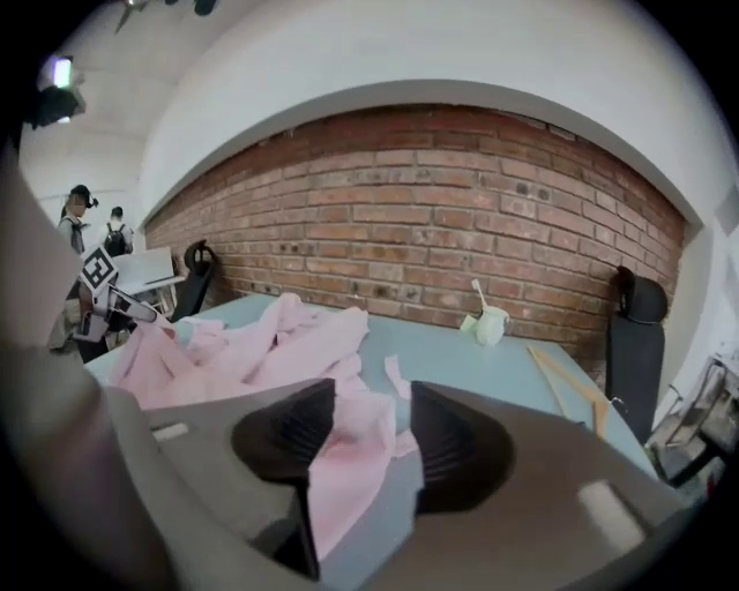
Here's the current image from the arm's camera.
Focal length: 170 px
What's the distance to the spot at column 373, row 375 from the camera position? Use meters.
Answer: 0.309
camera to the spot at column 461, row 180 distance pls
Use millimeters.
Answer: 398
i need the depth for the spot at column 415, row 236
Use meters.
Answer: 0.475
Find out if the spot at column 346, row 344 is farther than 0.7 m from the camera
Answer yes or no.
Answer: no
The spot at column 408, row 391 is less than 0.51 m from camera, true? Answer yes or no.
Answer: yes
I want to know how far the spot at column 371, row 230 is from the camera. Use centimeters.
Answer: 50.8
